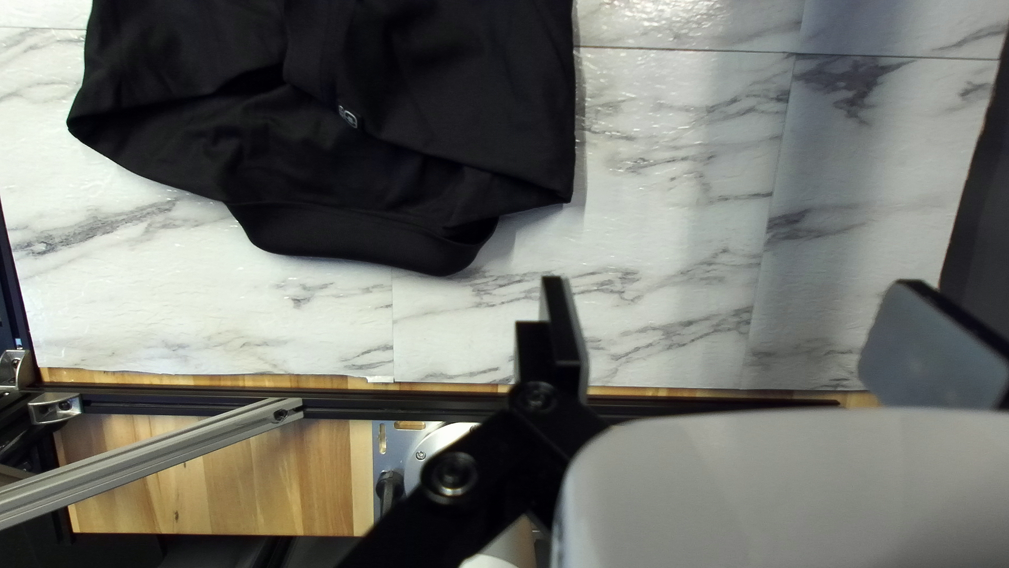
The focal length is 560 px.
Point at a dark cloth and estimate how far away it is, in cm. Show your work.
Position in the image: (366, 117)
Edge pixels: (78, 137), (573, 137)
Size in pixels = 573 − 78 = 495 px
Physical size ≈ 35.9 cm
Depth = focal length × physical size ÷ size in pixels = 560 × 35.9 ÷ 495 = 40.6 cm
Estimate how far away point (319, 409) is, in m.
0.481
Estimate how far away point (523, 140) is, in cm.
40.3
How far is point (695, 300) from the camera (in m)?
0.468
